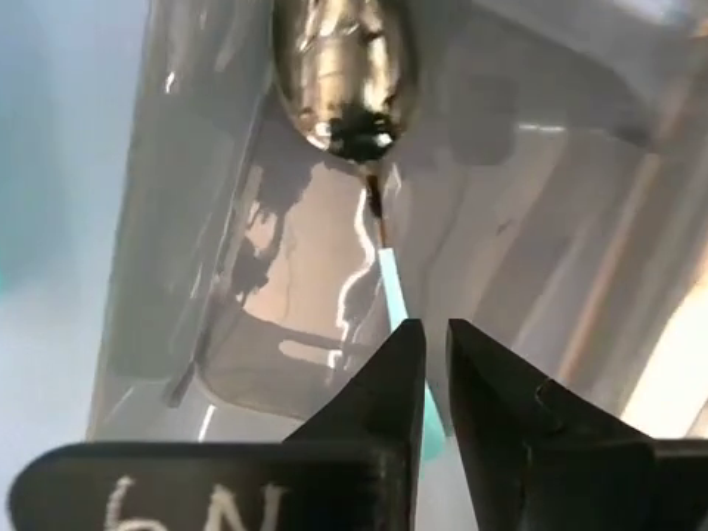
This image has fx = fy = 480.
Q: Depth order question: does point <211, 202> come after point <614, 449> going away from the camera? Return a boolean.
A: true
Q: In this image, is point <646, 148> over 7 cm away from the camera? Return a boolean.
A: true
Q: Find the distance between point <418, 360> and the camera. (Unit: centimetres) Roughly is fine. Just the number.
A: 8
